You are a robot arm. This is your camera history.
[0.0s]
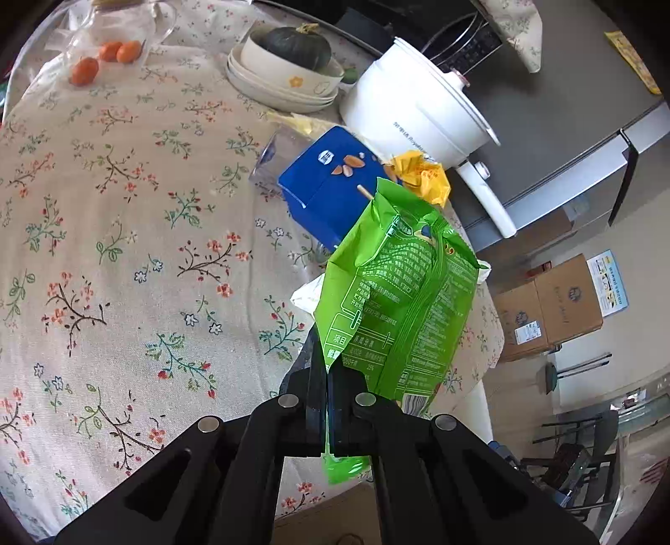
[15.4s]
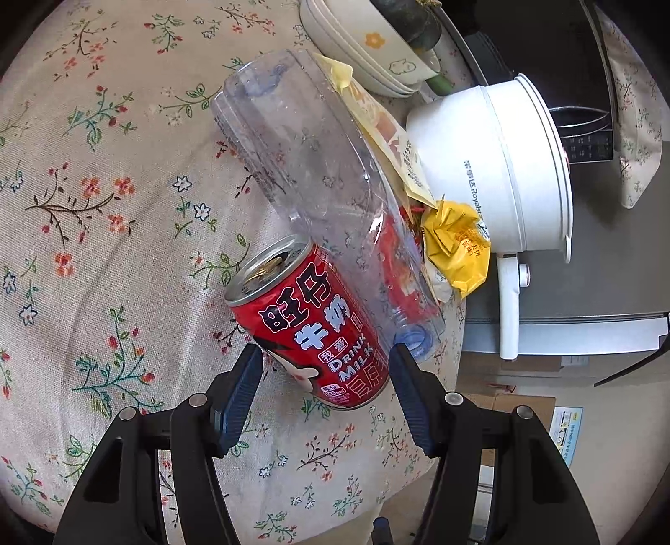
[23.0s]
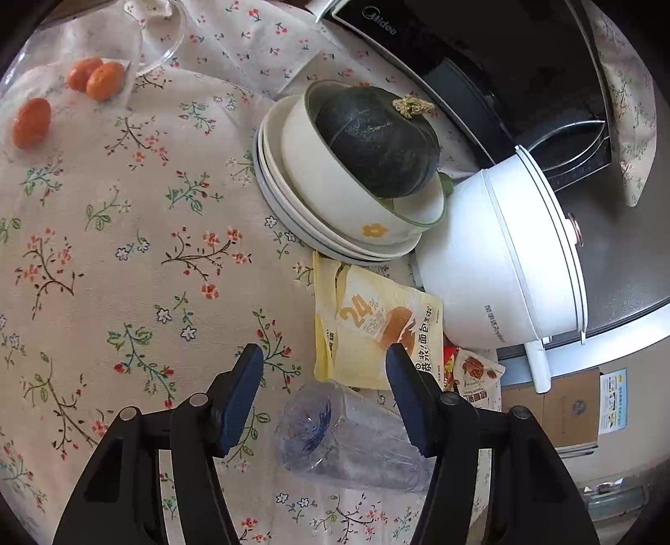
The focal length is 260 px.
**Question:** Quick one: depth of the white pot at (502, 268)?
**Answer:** About 20.7 cm

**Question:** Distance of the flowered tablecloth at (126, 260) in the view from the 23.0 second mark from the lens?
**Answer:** About 12.5 cm

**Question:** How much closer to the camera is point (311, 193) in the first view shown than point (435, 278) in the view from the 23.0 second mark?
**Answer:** 10.2 cm

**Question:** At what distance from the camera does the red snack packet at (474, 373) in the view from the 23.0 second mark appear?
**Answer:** About 27.6 cm

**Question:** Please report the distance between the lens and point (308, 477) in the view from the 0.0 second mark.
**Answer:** About 15.8 cm

